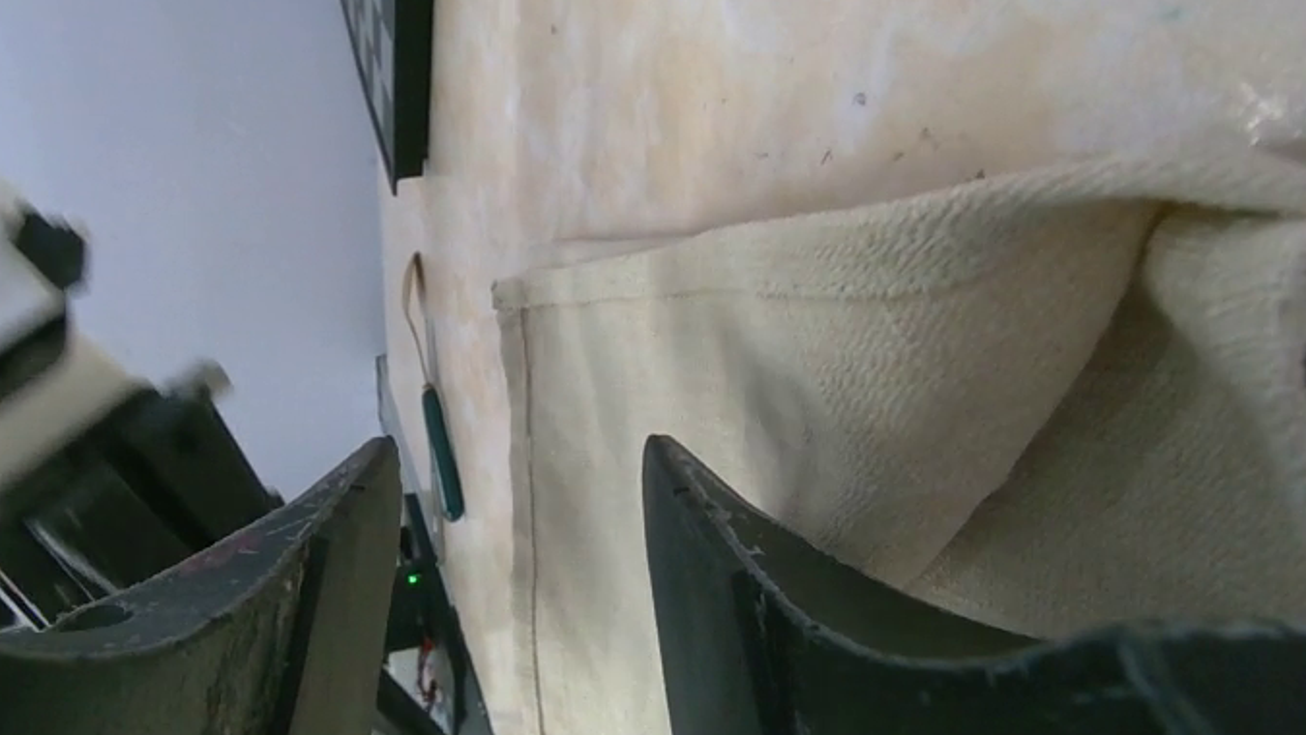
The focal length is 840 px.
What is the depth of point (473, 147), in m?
0.386
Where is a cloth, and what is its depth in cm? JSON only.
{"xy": [1012, 374], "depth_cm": 9.7}
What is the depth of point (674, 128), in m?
0.192
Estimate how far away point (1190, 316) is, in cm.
8.3
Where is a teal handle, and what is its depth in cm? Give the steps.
Position in the image: (449, 480)
Edge pixels: (425, 390), (457, 519)
Apparent size = sqrt((457 - 425)^2 + (519 - 390)^2) = 133 px
Physical size: about 8.4 cm
Depth = focal length * physical size / apparent size = 840 * 8.4 / 133 = 53.1 cm
